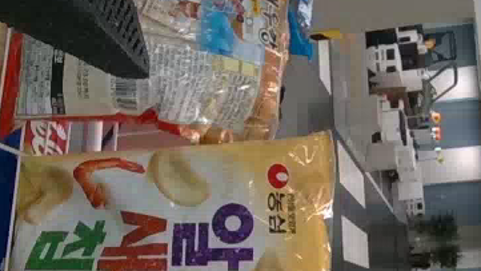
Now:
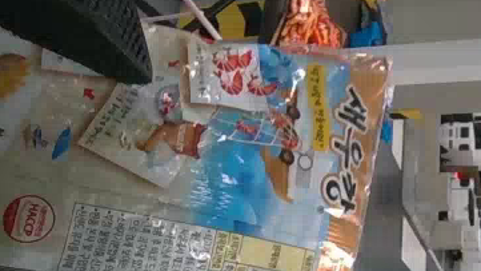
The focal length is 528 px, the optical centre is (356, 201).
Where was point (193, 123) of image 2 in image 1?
[193, 2]
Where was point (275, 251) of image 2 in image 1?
[239, 64]
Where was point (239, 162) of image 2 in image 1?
[217, 21]
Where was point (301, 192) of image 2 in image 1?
[249, 36]
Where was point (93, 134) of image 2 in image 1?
[148, 8]
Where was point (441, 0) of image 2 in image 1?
out of view
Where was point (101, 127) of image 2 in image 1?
[151, 5]
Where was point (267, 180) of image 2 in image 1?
[232, 30]
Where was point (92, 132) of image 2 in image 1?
[147, 8]
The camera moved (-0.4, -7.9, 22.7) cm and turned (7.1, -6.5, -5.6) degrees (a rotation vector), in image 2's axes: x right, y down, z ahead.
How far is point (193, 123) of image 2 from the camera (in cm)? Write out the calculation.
In image 1: (193, 2)
Lens distortion: small
With the camera's turn undone = (193, 2) rotated by (-7.1, 6.5, 5.6) degrees = (277, 67)
Shift in x = 277 - 193 = 84 px
Pixels from centre = 277 - 356 = -79 px
Depth = (focal length * move right - pixels from centre * move ahead) / shift = (528 * (-0.4) - (-79) * 22.7) / 84 = (-211.2 - (-1793.3)) / 84 = 1582.1 / 84 = 18.8 cm
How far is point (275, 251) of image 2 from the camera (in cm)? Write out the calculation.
In image 1: (239, 64)
Lens distortion: small
With the camera's turn undone = (239, 64) rotated by (-7.1, 6.5, 5.6) degrees = (313, 126)
Shift in y = 126 - 251 = -125 px
Pixels from centre = 126 - 201 = -75 px
Depth = (focal length * move down - pixels from centre * move ahead) / shift = (528 * (-7.9) - (-75) * 22.7) / (-125) = (-4171.2 - (-1702.5)) / (-125) = -2468.7 / (-125) = 19.7 cm
